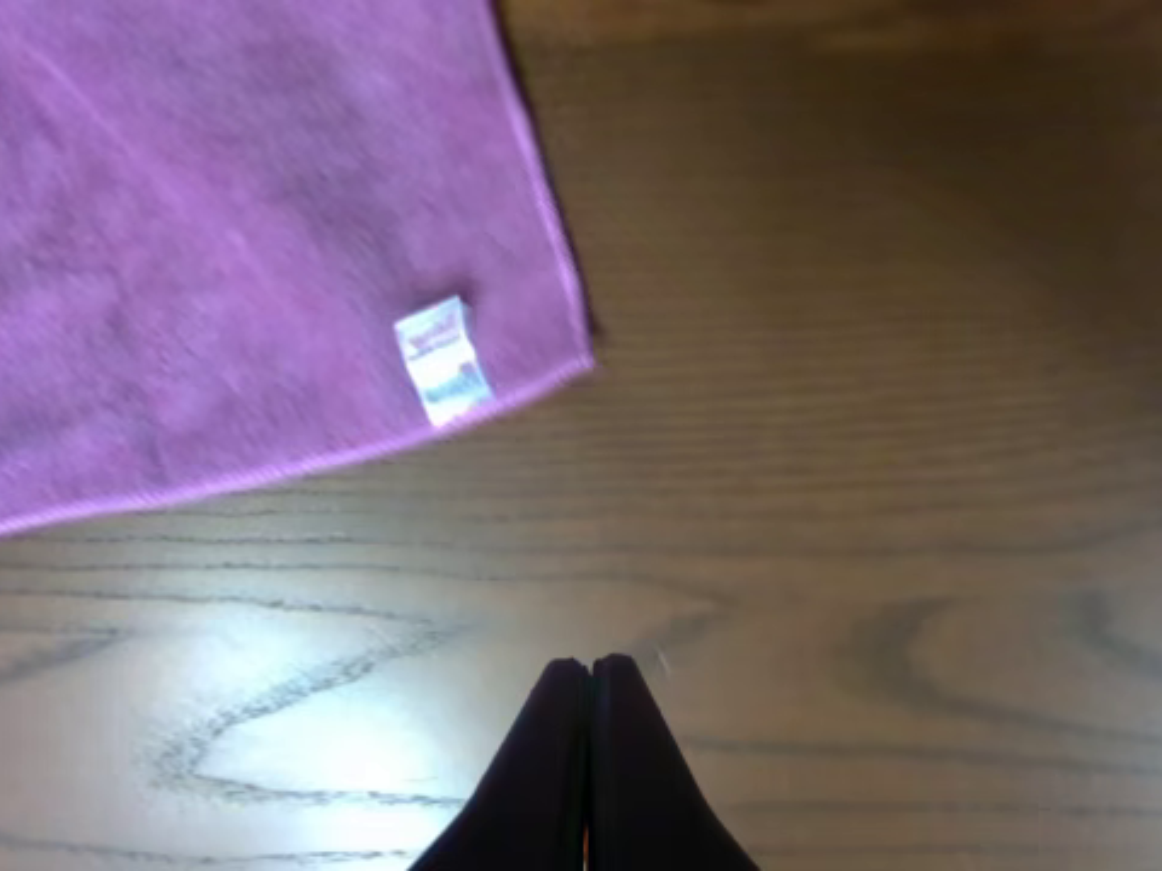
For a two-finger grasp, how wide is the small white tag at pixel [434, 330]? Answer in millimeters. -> approx. 21 millimeters
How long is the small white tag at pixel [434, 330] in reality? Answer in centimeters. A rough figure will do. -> approx. 3 centimeters
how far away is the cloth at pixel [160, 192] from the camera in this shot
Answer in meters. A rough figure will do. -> approx. 0.23 meters
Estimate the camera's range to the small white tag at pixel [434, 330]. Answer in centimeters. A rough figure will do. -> approx. 24 centimeters
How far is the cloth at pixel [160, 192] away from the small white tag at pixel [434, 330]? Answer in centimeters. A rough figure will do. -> approx. 9 centimeters
